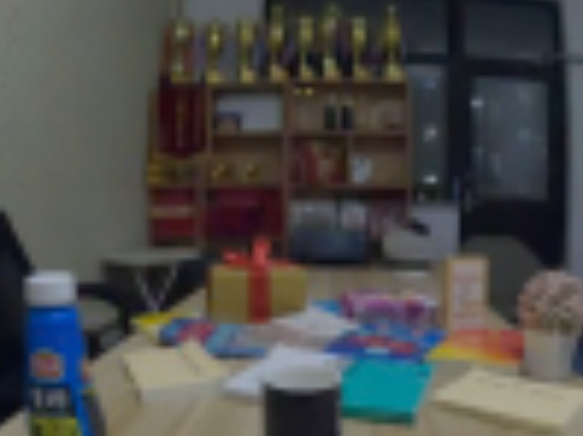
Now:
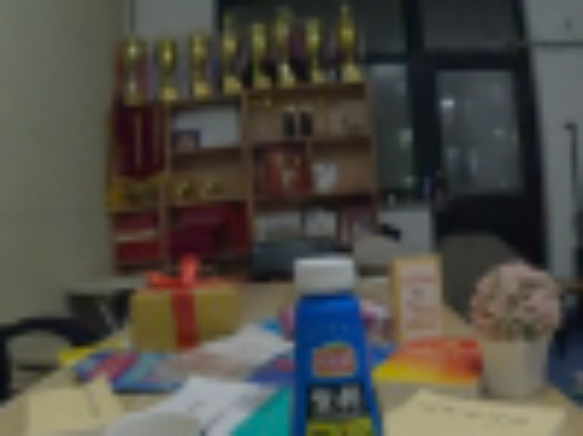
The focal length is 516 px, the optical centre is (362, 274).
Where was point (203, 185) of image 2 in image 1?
[243, 168]
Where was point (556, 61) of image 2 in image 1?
out of view
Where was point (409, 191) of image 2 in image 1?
[437, 190]
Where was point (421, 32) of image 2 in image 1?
[462, 38]
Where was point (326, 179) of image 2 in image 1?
[362, 173]
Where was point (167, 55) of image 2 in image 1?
[215, 39]
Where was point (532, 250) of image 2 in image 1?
[554, 257]
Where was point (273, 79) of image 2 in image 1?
[318, 71]
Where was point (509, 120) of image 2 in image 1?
[539, 130]
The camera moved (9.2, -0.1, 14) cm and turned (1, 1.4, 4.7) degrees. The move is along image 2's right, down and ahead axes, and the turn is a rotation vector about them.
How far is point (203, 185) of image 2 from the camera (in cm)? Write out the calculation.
Match in image 1: (243, 168)
Lens distortion: too large to triangulate
Depth ≈ 331.8 cm
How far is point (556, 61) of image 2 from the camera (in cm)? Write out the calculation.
Match in image 1: out of view, so can't triangulate
Depth ≈ 358.2 cm
